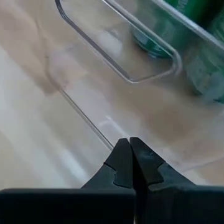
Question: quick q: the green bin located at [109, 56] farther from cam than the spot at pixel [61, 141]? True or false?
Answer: true

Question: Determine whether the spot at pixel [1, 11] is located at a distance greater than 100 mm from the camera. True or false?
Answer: true

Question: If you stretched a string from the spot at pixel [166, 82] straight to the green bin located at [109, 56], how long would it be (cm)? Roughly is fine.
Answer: 6 cm

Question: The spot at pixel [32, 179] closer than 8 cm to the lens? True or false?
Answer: false

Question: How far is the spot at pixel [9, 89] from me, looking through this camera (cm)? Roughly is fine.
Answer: 16 cm

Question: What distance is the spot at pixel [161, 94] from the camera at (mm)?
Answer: 192 mm

